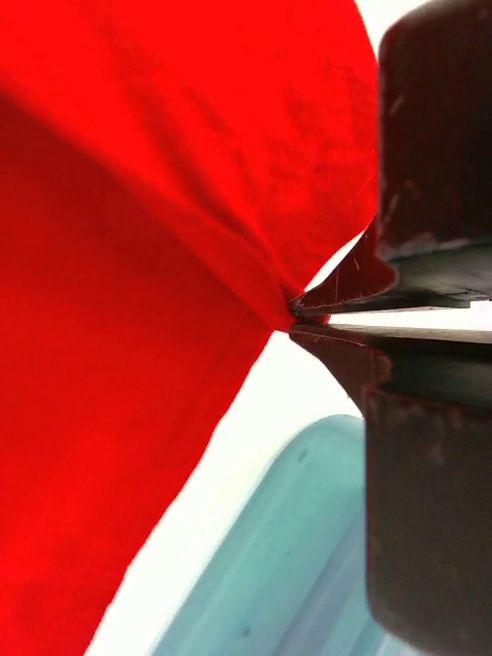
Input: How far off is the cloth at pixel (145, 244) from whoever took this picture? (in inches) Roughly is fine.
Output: 5 inches
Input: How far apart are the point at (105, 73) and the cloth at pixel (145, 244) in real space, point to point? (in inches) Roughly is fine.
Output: 2 inches
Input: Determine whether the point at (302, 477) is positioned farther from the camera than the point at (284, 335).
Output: yep
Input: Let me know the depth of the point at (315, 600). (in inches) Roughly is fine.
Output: 13 inches
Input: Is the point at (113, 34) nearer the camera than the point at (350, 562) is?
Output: yep
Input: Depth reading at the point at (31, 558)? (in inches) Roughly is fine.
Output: 5 inches
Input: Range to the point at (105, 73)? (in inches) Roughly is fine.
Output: 4 inches
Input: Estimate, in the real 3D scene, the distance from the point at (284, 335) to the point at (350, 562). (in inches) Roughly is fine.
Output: 10 inches
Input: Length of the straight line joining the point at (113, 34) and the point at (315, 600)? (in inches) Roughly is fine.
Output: 15 inches
